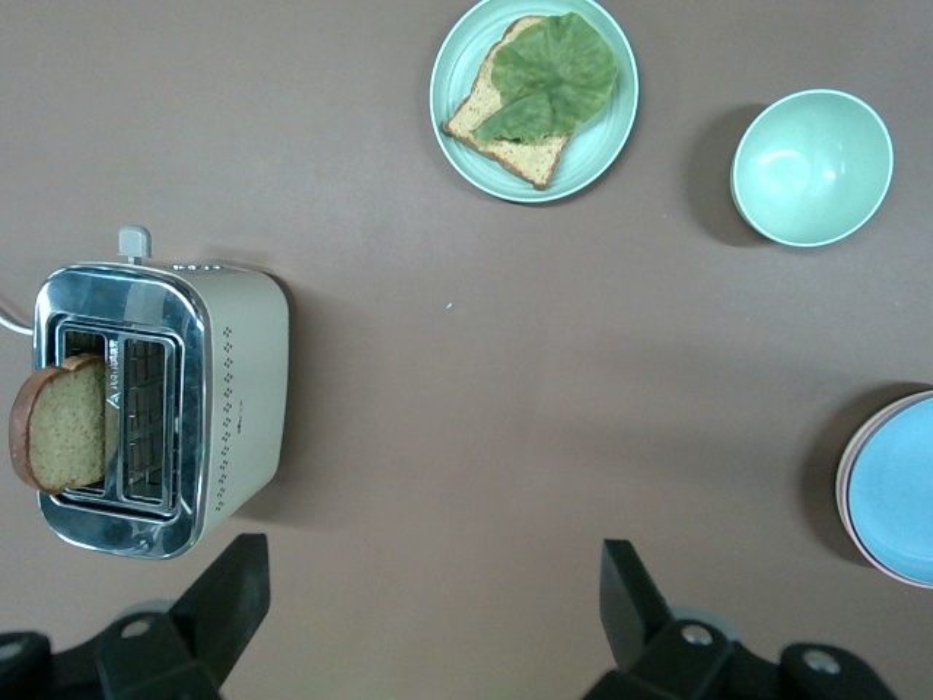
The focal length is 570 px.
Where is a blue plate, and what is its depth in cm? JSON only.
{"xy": [895, 487], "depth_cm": 55.9}
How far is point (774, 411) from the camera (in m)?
0.58
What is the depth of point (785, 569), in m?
0.60
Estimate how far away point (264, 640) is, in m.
0.68
